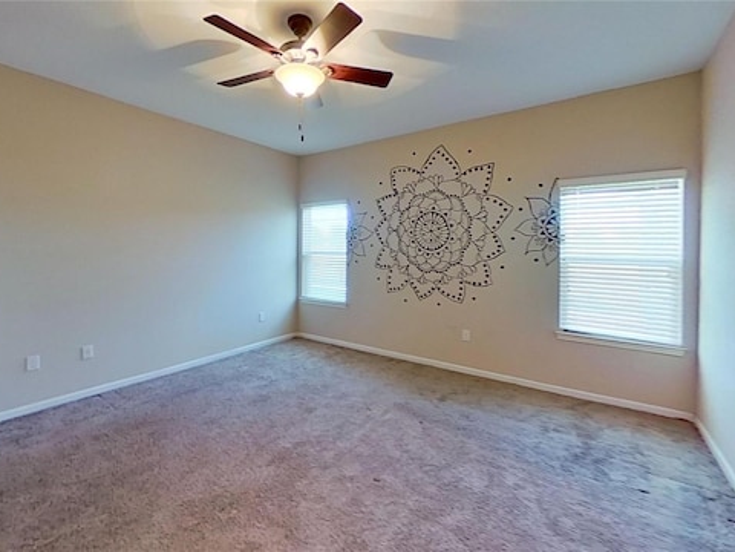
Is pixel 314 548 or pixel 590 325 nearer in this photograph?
pixel 314 548

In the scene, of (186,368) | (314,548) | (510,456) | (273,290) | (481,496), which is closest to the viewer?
(314,548)

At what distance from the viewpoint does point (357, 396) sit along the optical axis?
3866mm

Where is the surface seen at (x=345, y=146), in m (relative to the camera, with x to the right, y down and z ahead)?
(-0.32, -1.74, 5.53)

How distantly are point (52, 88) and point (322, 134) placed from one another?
2666 millimetres

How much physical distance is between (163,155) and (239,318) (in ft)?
7.00

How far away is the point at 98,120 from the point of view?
11.9 ft

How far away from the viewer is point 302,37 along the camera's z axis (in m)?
2.46

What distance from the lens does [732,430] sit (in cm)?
262

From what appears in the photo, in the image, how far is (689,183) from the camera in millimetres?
3436

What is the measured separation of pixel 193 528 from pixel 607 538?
1999 millimetres

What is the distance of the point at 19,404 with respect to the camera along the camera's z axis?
10.4 ft

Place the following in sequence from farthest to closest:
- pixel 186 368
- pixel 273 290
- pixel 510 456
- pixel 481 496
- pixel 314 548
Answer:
pixel 273 290
pixel 186 368
pixel 510 456
pixel 481 496
pixel 314 548

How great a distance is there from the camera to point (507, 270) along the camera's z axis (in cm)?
438

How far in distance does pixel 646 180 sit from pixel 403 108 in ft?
7.25

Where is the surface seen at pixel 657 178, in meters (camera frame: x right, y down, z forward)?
(2.37, -0.80, 3.53)

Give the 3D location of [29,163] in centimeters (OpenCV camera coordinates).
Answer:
(-275, -91, 319)

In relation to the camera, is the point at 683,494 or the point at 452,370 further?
the point at 452,370

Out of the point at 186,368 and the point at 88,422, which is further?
the point at 186,368

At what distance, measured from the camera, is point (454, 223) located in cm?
471

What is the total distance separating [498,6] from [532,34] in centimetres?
45

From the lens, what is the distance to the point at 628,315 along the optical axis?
3740 mm

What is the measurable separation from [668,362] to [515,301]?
1.33 meters
